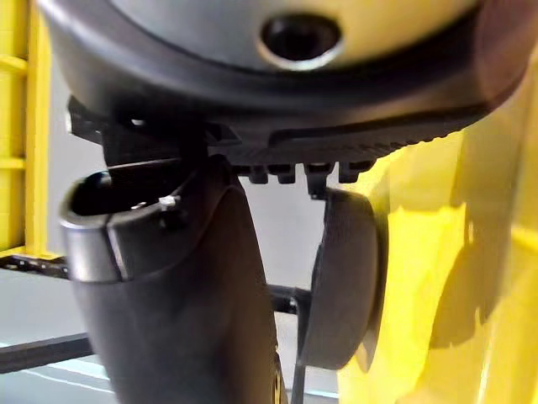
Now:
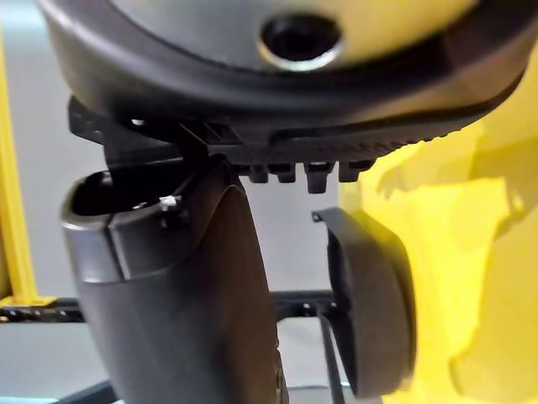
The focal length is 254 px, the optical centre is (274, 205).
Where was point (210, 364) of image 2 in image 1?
on the gripper
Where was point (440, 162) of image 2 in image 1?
[397, 170]
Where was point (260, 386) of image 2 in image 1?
on the gripper
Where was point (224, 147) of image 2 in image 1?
on the gripper
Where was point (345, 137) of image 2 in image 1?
on the gripper
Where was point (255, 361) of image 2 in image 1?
on the gripper
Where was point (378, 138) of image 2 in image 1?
on the gripper
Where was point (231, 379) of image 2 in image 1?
on the gripper
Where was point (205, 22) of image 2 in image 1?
on the gripper
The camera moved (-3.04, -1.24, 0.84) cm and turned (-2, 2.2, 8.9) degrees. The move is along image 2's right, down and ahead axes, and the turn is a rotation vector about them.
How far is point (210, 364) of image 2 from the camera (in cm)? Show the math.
In image 1: it moves with the camera, so can't triangulate
Depth ≈ 6.0 cm
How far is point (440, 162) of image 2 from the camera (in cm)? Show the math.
In image 1: (397, 170)
Lens distortion: small
Without the rotation = (397, 170) rotated by (2, -2.2, -8.9) degrees = (379, 144)
Shift in x = 379 − 440 = -61 px
Pixels from centre = 379 − 274 = 105 px
Depth = (focal length × move right − pixels from centre × move ahead) / shift = (254 × (-3.04) − 105 × 0.84) / (-61) = (-772.16 − 88.2) / (-61) = -860.36 / (-61) = 14.1 cm
